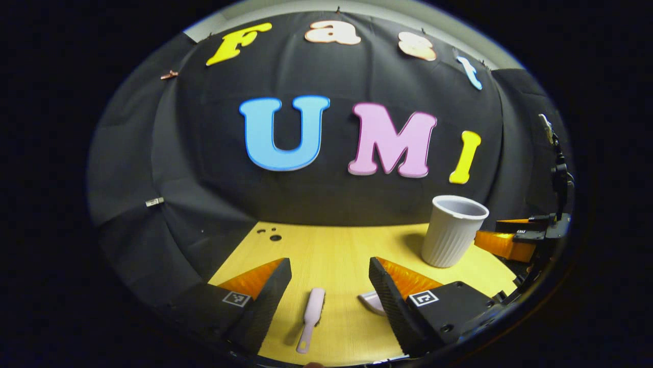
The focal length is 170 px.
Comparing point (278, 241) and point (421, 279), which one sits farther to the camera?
point (278, 241)

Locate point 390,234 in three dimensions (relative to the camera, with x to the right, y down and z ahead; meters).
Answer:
(0.318, 0.268, 0.739)

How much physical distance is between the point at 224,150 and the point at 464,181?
1229 millimetres

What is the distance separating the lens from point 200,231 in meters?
0.64

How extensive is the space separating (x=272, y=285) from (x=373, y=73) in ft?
2.43

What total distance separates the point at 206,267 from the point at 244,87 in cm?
86.2

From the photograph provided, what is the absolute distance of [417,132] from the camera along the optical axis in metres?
0.58

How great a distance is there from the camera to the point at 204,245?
1.986 ft

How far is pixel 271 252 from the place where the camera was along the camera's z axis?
0.60m

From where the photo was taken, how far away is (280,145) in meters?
0.62

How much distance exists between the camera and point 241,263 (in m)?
0.50

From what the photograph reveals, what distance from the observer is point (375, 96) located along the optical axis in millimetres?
521

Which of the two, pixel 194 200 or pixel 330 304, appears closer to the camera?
pixel 330 304

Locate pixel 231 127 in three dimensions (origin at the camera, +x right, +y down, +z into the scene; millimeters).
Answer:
(-404, -291, 572)

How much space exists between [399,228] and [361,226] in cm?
22.1

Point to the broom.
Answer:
(311,318)

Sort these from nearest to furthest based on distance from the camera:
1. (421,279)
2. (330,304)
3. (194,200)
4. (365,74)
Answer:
(421,279) < (330,304) < (365,74) < (194,200)

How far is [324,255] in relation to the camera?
60.2 cm

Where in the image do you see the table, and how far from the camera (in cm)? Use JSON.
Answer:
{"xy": [336, 245], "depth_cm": 67.2}
